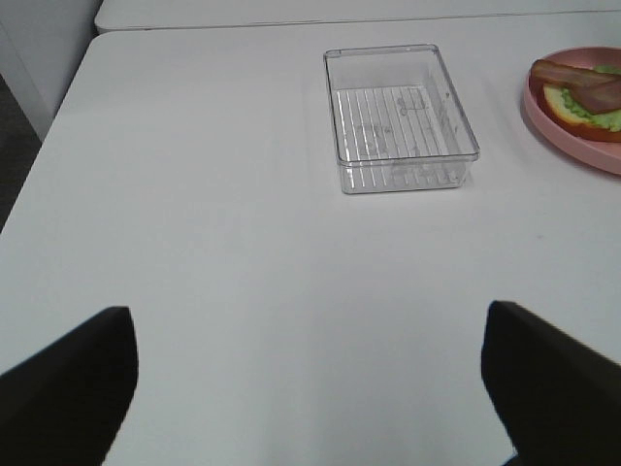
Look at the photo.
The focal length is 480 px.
which one closer to camera, pixel x=105, y=261 or pixel x=152, y=419? Answer: Pixel x=152, y=419.
which one closer to camera, pixel x=533, y=140 or pixel x=536, y=275? Answer: Pixel x=536, y=275.
which one closer to camera, pixel x=205, y=323 or pixel x=191, y=111? Answer: Pixel x=205, y=323.
What is the distance between the camera and pixel x=245, y=389? Answer: ~35.4 cm.
